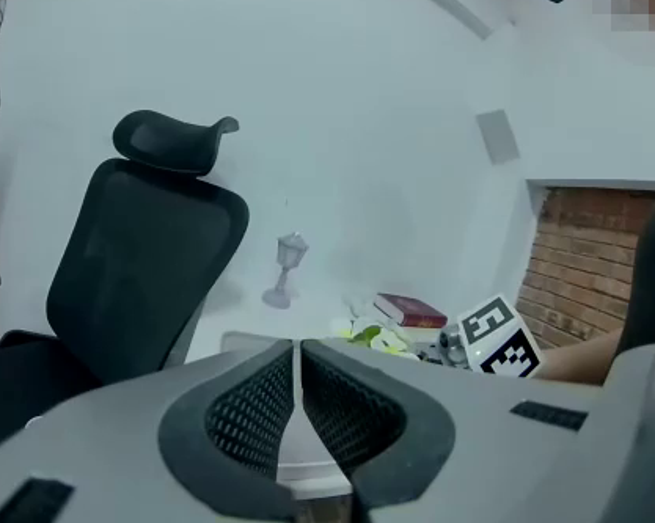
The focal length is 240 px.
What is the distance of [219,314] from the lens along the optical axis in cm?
43.9

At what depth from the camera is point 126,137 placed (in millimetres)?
396

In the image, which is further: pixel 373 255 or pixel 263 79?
pixel 373 255

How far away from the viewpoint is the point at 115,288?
38.9 centimetres

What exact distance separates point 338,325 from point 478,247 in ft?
2.40

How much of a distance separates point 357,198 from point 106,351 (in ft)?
2.62

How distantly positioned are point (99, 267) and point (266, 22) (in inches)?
33.60

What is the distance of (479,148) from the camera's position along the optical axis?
884mm

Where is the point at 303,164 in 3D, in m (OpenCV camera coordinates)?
(-0.067, -0.294, 0.674)

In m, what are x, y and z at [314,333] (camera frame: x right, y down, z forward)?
(-0.025, 0.159, 0.519)

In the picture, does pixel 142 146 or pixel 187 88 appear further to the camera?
pixel 187 88

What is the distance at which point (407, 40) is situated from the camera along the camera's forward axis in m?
0.66

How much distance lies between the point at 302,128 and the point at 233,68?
0.928 ft

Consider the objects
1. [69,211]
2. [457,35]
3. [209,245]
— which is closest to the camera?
[209,245]

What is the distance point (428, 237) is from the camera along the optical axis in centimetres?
89.2

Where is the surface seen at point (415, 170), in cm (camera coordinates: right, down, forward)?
(32.4, -31.9, 80.3)

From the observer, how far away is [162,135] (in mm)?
404

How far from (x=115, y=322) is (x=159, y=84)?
2.178 feet

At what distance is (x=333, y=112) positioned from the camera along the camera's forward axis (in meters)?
0.66

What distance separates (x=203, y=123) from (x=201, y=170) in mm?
304

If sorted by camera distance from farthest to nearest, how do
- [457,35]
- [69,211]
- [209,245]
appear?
[457,35] > [69,211] > [209,245]

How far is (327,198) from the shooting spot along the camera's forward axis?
0.73 m

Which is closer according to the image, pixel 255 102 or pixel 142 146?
pixel 142 146
